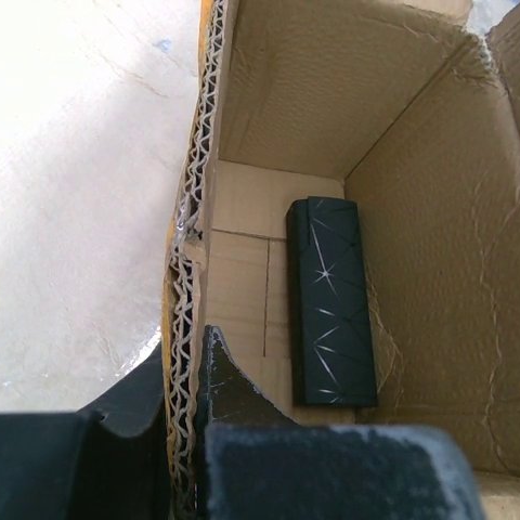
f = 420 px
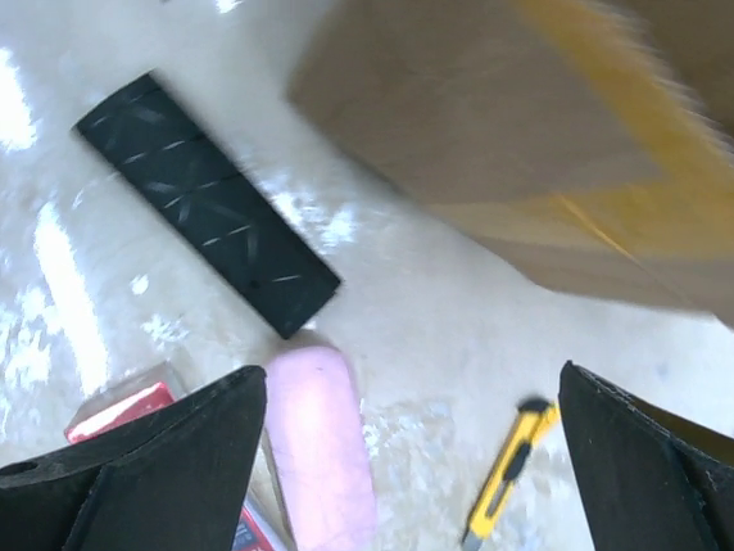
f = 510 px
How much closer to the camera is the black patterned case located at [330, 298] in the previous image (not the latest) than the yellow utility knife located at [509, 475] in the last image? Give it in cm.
11.0 centimeters

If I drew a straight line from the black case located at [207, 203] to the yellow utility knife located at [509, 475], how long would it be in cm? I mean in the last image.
~31.1 centimeters

